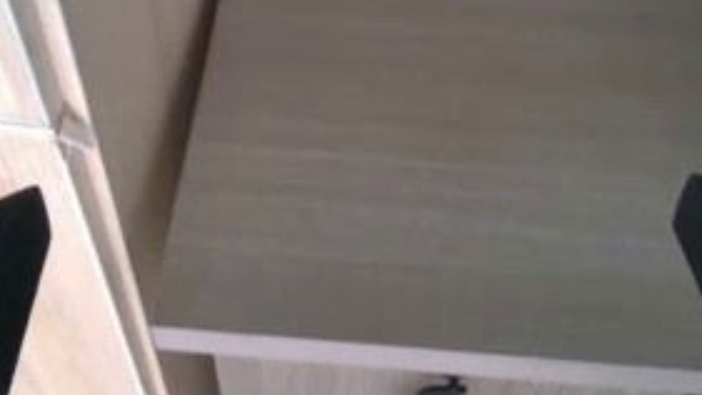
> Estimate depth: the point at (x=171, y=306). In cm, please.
about 45.7 cm
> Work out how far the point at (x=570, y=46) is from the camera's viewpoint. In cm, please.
about 60.9 cm
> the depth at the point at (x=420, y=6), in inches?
about 24.4 in
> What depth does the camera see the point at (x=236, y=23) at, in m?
about 0.594 m
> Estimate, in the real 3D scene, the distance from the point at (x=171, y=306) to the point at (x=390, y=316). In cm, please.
about 12.3 cm
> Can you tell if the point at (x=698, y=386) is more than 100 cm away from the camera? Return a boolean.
false
